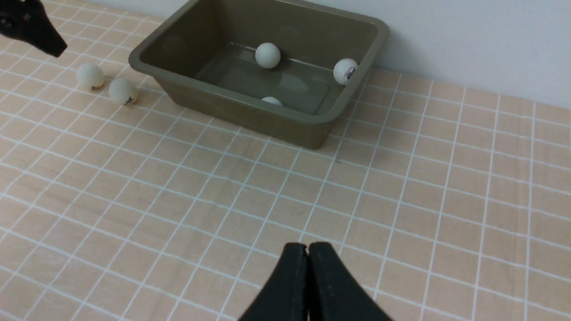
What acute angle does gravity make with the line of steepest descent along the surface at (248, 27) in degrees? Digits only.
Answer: 2
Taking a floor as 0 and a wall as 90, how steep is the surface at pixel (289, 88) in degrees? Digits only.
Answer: 1
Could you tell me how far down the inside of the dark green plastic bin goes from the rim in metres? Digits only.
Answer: 0.093
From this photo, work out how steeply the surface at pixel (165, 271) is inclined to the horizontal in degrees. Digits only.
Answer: 0
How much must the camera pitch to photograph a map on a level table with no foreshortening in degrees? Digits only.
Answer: 40
